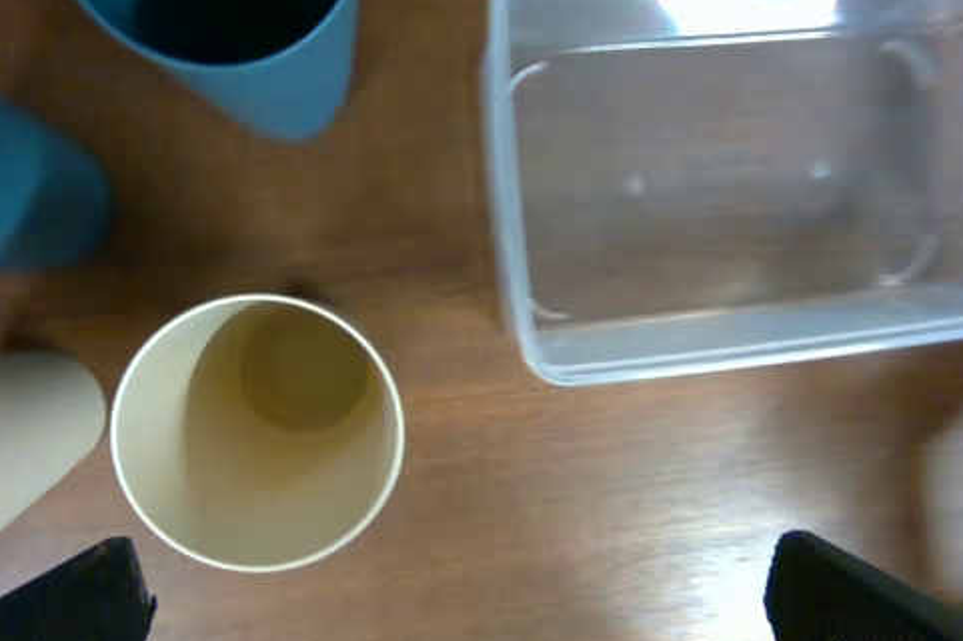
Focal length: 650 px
- What's the fingertip-to-target distance if the target is the blue cup at (251, 37), in cm?
- 34.0cm
- What's the fingertip-to-target distance if the target is the container at (793, 149), in cm?
- 39.3cm
